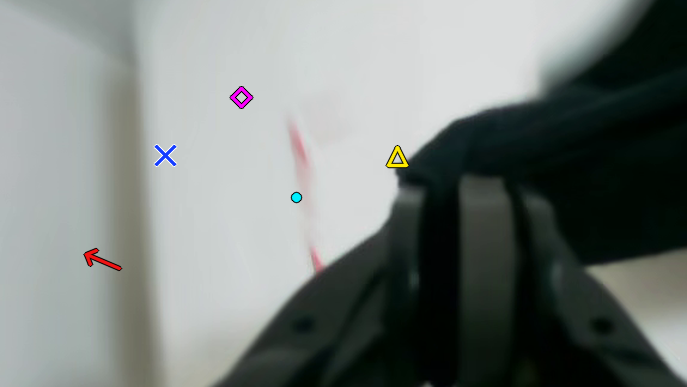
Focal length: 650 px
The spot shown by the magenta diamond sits 0.502 metres from the camera.
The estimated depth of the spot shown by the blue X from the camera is 0.536 metres.
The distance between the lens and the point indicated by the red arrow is 0.652 metres.
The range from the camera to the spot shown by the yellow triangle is 0.398 metres.
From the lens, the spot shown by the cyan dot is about 0.441 metres away.
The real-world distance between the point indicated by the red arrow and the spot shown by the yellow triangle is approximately 0.377 metres.
